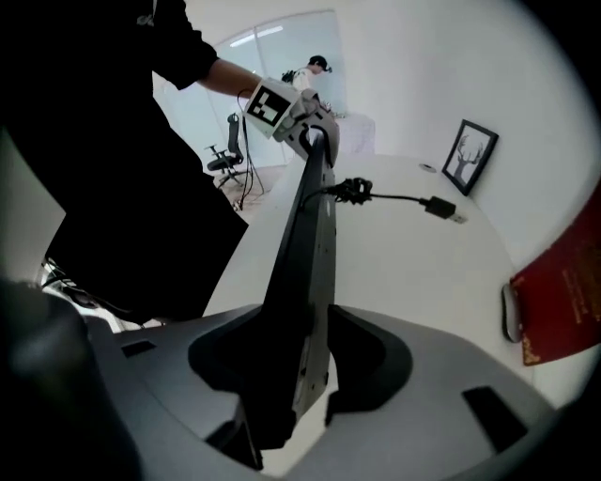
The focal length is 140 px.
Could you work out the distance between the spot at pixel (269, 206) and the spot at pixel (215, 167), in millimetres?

About 2379 millimetres apart.

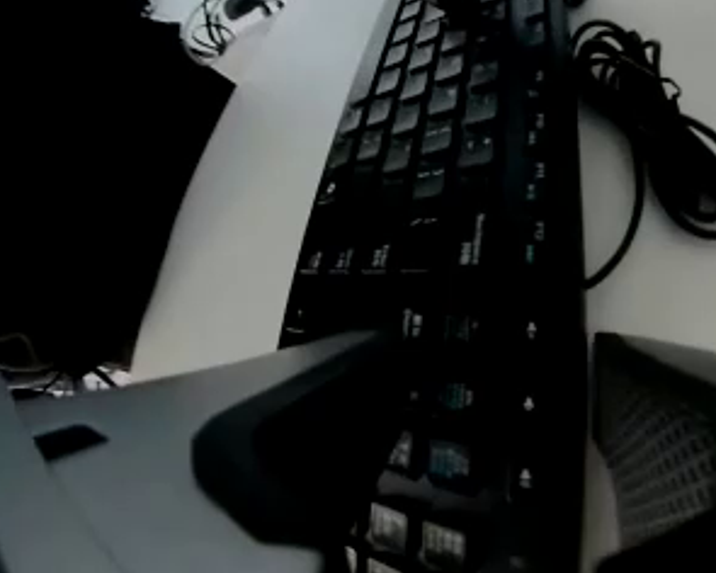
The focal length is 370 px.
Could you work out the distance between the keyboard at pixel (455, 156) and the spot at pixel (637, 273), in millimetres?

About 71 millimetres apart.

